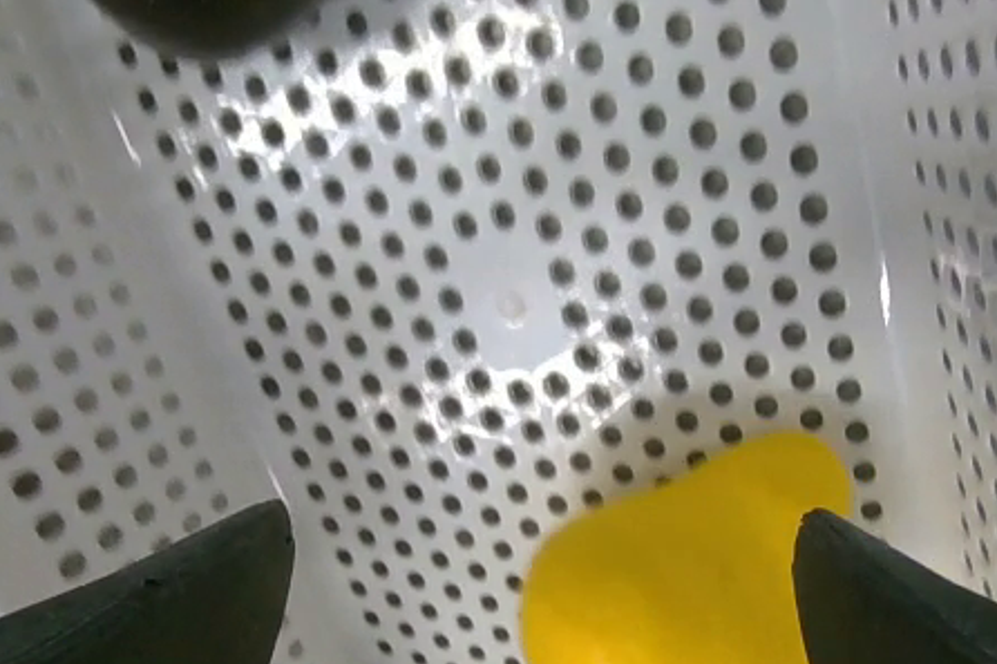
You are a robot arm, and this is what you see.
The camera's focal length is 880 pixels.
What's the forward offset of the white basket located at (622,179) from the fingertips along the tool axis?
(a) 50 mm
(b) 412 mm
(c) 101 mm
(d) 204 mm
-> c
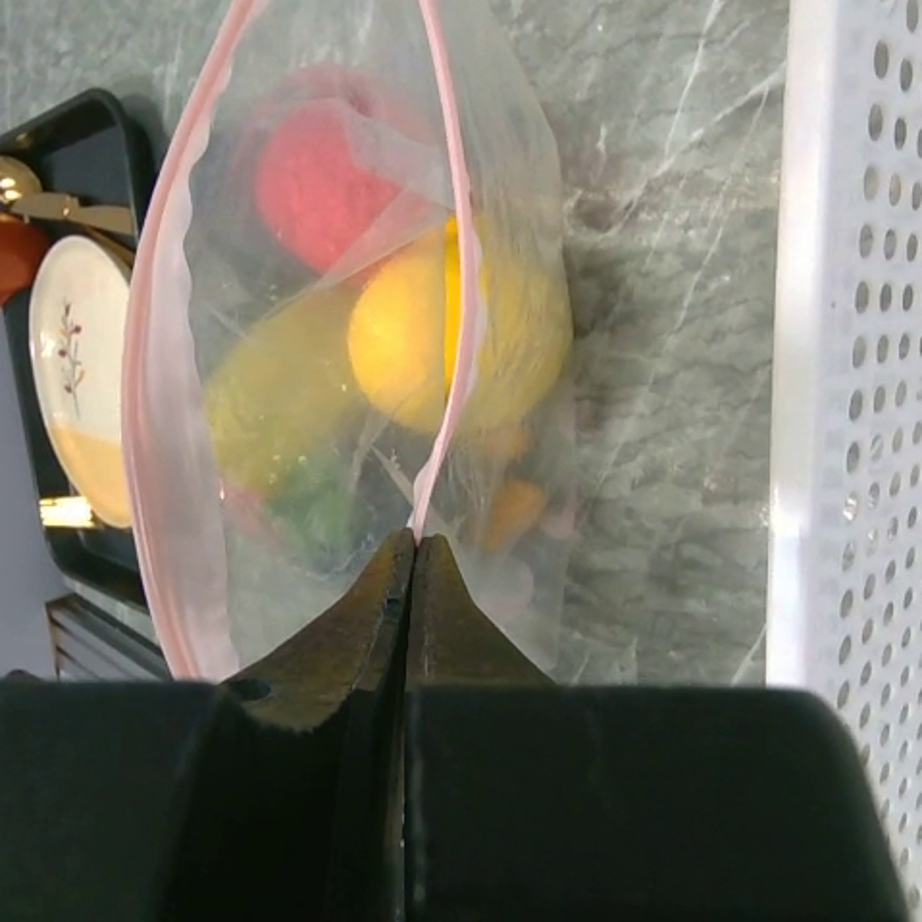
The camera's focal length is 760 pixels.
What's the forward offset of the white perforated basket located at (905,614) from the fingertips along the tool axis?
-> 15 mm
